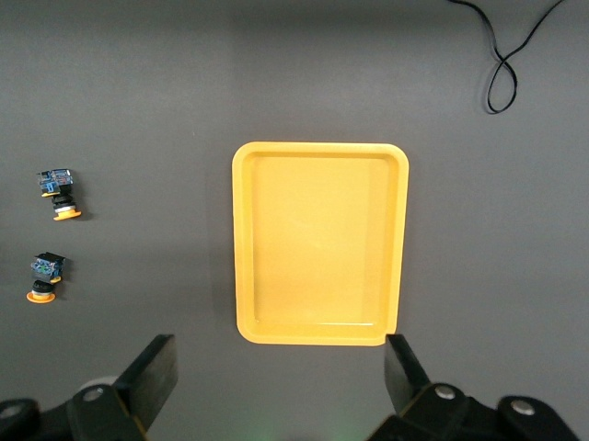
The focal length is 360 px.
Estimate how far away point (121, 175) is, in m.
0.57
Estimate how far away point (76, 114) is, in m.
0.55
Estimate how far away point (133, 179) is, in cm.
57.4
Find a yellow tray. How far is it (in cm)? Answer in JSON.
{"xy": [319, 207], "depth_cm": 57.0}
